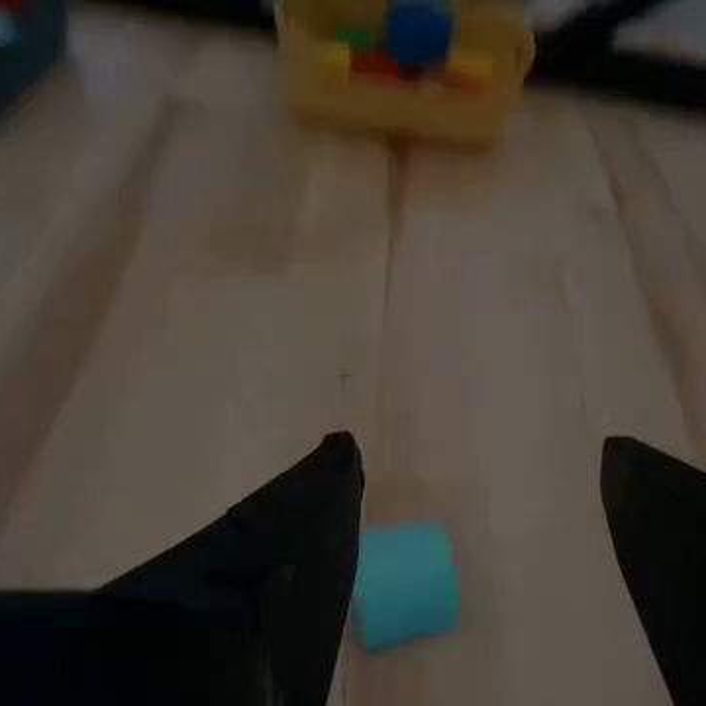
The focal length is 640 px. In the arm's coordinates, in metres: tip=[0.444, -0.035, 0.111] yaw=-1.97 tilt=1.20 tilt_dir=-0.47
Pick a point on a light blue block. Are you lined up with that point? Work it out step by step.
Light blue block: at (404, 575)
Going straight down, the gripper lands at: (405, 700)
Gap right in the picture ≈ -0.005 m
Gap up in the picture ≈ 0.027 m
Picture right, in the arm's axes = (cos(yaw), sin(yaw)) = (cos(-1.97), sin(-1.97)) = (-0.389, -0.921)
Picture up, in the arm's axes = (-sin(yaw), cos(yaw)) = (0.921, -0.389)
Move = gap right × picture right + gap up × picture up = -0.005 × (-0.389, -0.921) + 0.027 × (0.921, -0.389) = (0.027, -0.006) m
Target = tip + move = (0.444, -0.035) + (0.027, -0.006) = (0.471, -0.041) m
Length of the move = √(0.027² + (-0.006)²) = 0.028 m
Lined up (within 0.02 m)? 0.028 ≥ 0.02, so no
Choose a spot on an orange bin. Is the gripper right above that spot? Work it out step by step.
Orange bin: at (418, 108)
Going straight down, the gripper lands at: (405, 700)
Gap right in the picture ≈ -0.011 m (measured in the arm's xy plane; from this camera angle, the point appears right of the landing spot)
Gap up in the picture ≈ 0.309 m
Picture right, in the arm's axes = (cos(yaw), sin(yaw)) = (cos(-1.97), sin(-1.97)) = (-0.389, -0.921)
Picture up, in the arm's axes = (-sin(yaw), cos(yaw)) = (0.921, -0.389)
Move = gap right × picture right + gap up × picture up = -0.011 × (-0.389, -0.921) + 0.309 × (0.921, -0.389) = (0.289, -0.110) m
Target = tip + move = (0.444, -0.035) + (0.289, -0.110) = (0.733, -0.145) m
Length of the move = √(0.289² + (-0.110)²) = 0.309 m
Lined up (within 0.02 m)? 0.309 ≥ 0.02, so no
